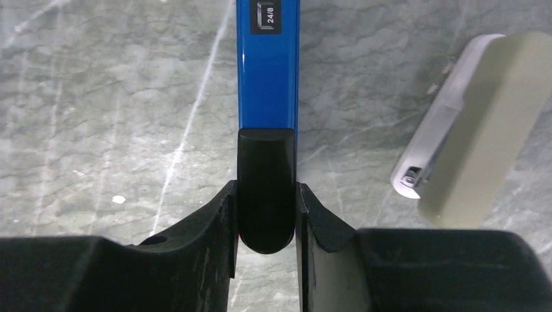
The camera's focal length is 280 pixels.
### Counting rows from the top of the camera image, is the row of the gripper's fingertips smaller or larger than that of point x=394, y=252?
Smaller.

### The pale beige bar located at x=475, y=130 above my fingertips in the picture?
Yes.

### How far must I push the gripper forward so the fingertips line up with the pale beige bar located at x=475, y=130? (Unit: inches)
0.6 inches.

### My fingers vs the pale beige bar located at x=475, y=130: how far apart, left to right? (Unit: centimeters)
Right 10.1 centimeters.

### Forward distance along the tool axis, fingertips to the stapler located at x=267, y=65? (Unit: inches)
1.0 inches.

